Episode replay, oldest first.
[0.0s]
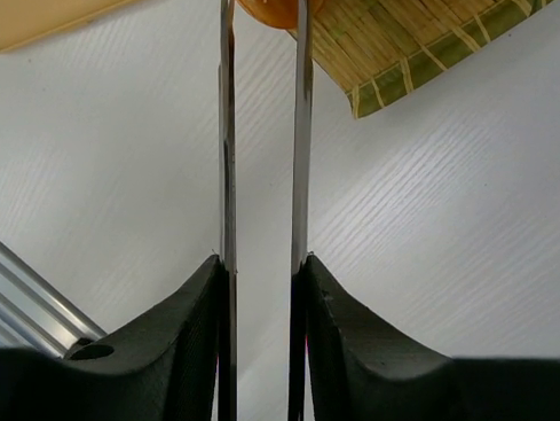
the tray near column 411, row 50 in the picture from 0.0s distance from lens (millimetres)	227
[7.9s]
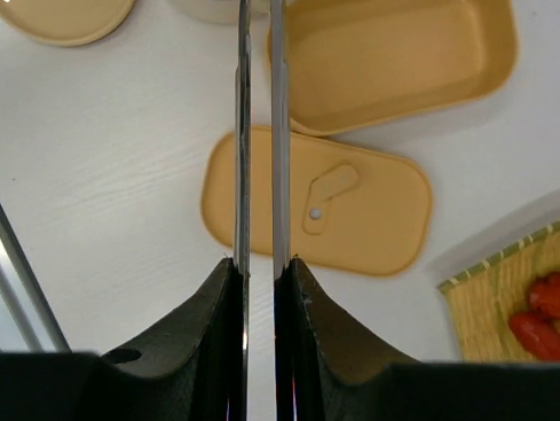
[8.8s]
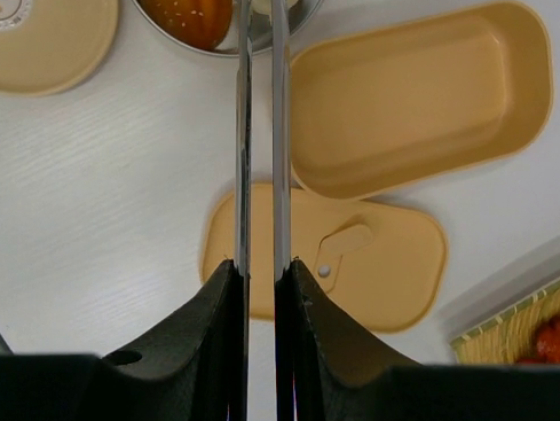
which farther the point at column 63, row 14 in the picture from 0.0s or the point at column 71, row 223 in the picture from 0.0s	point at column 71, row 223 in the picture from 0.0s
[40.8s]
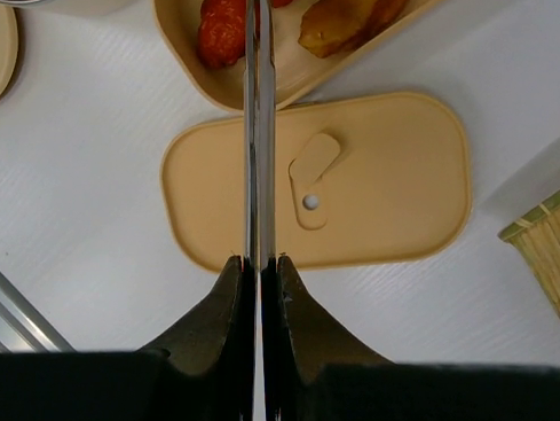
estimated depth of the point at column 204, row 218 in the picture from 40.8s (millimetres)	296
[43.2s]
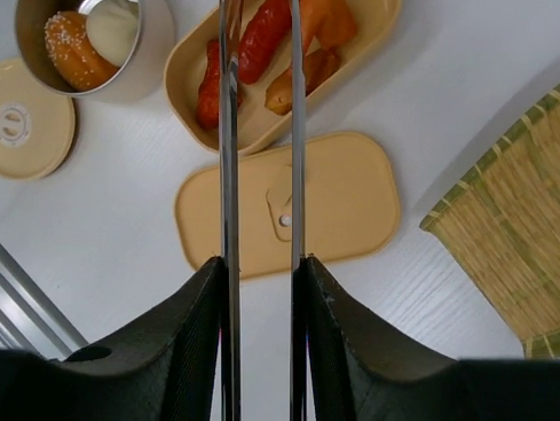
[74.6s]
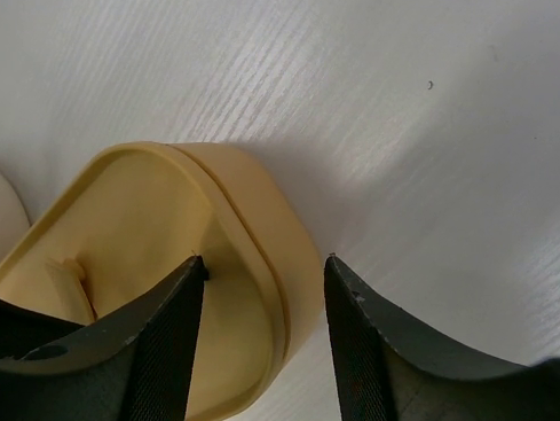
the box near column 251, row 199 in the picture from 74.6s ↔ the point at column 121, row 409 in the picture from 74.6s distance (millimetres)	90
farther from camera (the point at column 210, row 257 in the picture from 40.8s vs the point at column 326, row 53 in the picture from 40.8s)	point at column 210, row 257 in the picture from 40.8s
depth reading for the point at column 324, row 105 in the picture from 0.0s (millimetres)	271
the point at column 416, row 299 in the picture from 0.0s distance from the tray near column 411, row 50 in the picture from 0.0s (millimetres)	162
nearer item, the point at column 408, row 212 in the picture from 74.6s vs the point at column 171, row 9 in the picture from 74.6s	point at column 408, row 212 in the picture from 74.6s
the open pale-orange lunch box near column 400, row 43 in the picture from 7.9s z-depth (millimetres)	360
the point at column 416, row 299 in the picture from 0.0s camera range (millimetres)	302
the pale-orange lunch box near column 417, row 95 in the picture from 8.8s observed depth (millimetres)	323
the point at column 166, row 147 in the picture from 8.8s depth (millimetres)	300
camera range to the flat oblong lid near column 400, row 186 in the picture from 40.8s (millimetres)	268
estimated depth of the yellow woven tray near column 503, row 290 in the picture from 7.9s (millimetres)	378
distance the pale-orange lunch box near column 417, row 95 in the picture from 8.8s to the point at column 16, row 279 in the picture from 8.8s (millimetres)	308
